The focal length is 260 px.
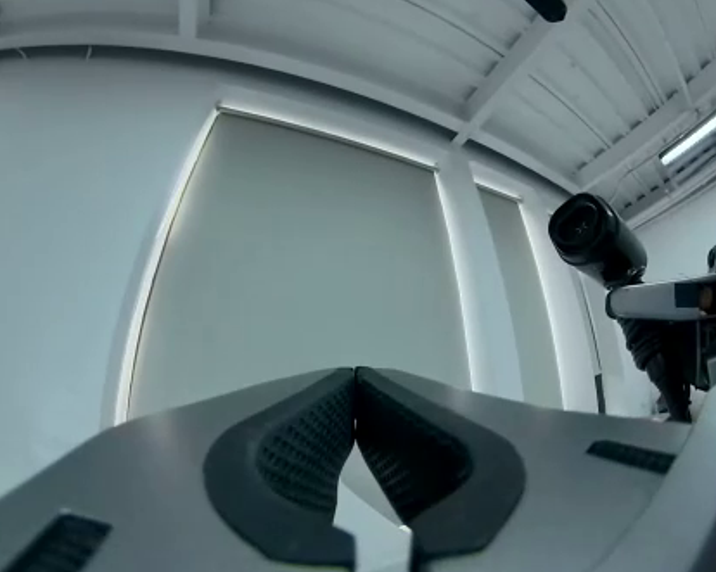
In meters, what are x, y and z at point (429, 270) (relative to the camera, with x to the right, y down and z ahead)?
(0.437, -0.089, 1.558)

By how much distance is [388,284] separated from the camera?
1.416m

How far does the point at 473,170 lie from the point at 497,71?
31.68 inches

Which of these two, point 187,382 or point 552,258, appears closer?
point 187,382

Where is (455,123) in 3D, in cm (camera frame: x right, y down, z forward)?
(74.9, -120.3, 165.5)

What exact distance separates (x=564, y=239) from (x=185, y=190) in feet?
4.817

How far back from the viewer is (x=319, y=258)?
130.4 centimetres

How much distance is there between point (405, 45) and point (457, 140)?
2.760ft

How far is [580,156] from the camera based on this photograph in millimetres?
2107

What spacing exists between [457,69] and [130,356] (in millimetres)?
2512

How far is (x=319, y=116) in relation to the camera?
4.794 ft

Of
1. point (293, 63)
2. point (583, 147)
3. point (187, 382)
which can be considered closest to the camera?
point (187, 382)

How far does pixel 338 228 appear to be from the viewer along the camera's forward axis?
1.397 meters

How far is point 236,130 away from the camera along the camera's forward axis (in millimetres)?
1328

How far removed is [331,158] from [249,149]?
51.6cm

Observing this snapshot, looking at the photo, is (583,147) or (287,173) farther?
(583,147)

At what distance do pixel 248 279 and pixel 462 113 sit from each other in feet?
6.432

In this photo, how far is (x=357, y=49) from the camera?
1281mm

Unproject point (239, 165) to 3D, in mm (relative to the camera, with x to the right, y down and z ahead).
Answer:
(-668, -661, 1275)

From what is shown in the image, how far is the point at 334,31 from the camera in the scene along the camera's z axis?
3.814 ft

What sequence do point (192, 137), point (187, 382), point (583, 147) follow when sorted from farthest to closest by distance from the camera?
point (583, 147) > point (192, 137) > point (187, 382)

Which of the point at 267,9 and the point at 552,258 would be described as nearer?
the point at 267,9

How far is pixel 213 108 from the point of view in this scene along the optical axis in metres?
1.208
